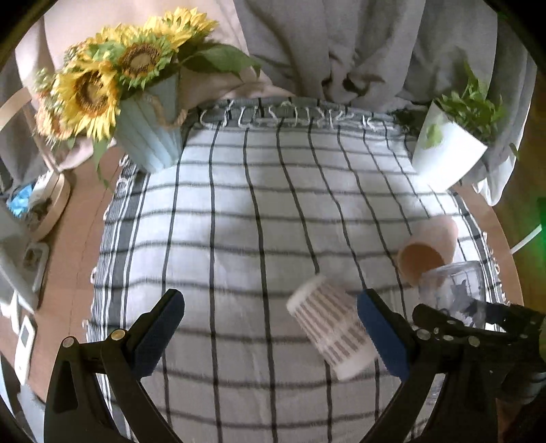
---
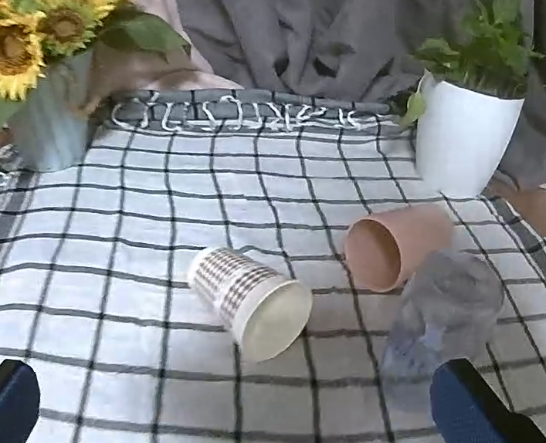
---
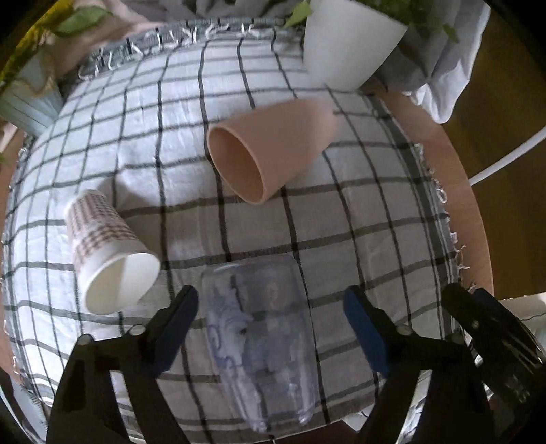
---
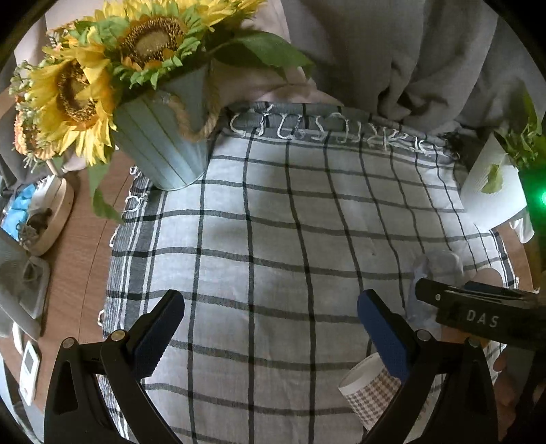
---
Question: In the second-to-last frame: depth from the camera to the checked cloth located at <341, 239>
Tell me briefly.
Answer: Around 0.195 m.

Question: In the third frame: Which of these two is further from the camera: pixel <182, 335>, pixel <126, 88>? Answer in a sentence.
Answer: It would be pixel <126, 88>.

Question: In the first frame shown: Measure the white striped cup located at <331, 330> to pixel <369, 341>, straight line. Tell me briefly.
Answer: Roughly 0.036 m in a straight line.

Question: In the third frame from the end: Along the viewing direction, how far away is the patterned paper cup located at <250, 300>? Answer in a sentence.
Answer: That's 0.353 m.

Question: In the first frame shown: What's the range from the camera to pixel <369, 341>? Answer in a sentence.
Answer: It's roughly 0.142 m from the lens.

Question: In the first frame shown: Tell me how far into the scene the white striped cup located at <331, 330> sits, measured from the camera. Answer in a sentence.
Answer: Its depth is about 0.160 m.

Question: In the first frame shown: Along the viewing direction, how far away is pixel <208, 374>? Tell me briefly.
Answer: Somewhere near 0.180 m.

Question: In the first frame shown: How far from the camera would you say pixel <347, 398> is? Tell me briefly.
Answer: Approximately 0.166 m.

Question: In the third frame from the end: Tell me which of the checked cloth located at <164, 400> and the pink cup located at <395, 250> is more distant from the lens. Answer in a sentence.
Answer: It's the pink cup.

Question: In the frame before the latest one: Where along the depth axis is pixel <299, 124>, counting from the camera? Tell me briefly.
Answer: Approximately 0.154 m.

